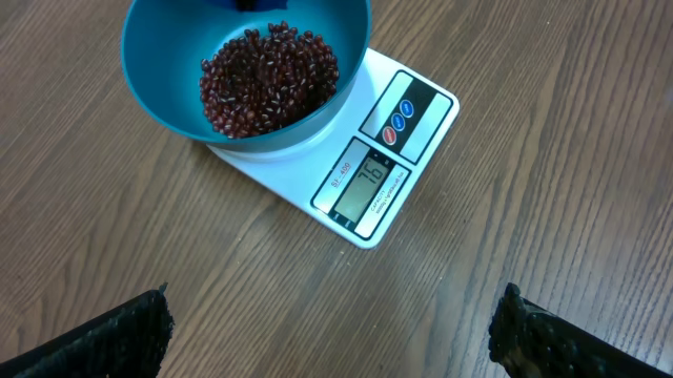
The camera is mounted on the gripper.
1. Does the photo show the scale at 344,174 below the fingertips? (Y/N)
N
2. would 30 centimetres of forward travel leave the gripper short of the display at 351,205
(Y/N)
N
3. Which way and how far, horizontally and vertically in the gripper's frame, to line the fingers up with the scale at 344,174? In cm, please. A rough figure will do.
right by 1 and down by 4
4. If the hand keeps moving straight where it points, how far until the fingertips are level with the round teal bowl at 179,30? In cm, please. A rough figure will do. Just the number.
22
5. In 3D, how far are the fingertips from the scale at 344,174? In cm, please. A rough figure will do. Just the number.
19
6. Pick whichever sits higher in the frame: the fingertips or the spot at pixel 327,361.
the fingertips
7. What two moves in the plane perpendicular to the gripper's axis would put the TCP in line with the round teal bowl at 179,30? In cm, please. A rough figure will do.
left by 12 and up by 7
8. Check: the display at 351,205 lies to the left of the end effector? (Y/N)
N
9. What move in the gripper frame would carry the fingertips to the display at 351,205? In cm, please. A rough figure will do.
right by 1, down by 6 and forward by 17
